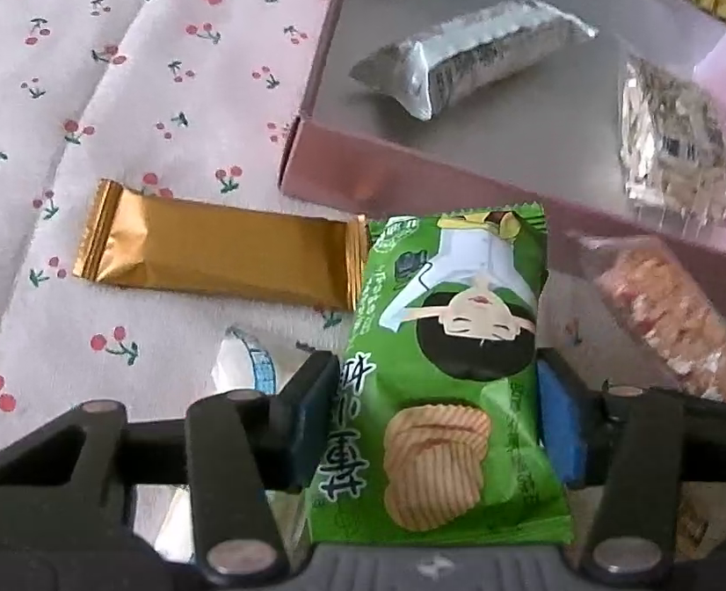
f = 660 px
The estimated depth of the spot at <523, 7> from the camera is 30.8 centimeters.
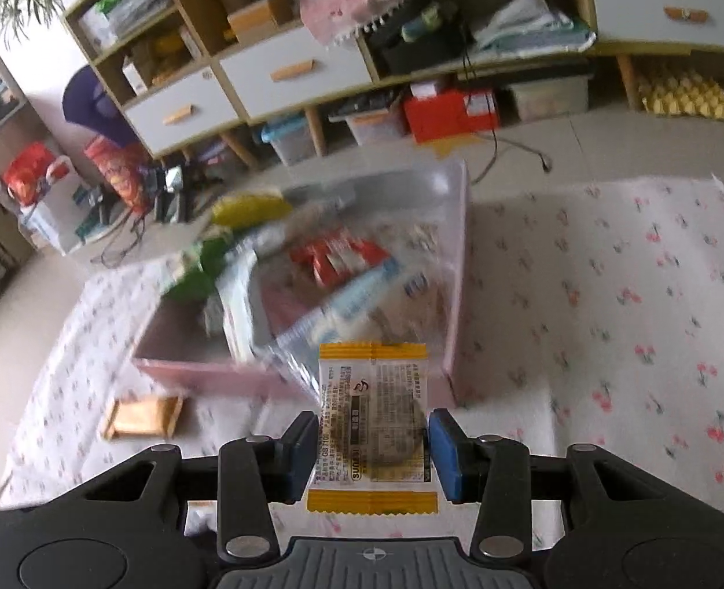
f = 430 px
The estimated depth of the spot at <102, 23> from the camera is 89.2 centimeters.
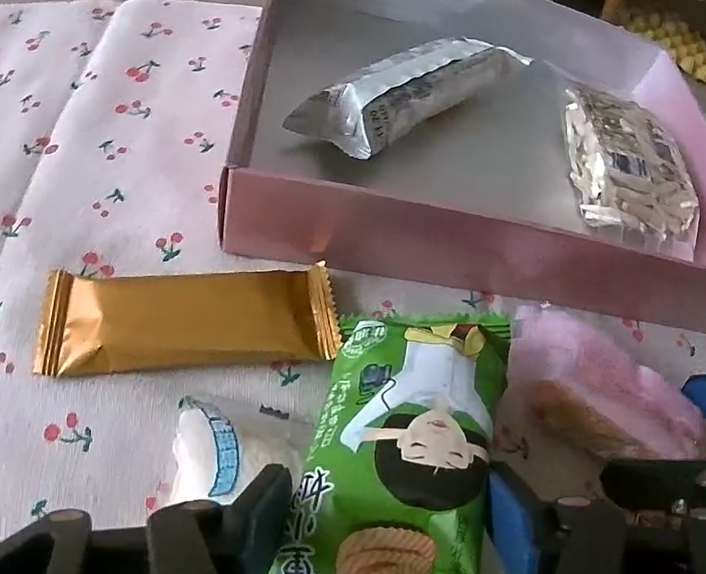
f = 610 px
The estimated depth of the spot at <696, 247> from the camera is 29.6 centimeters.
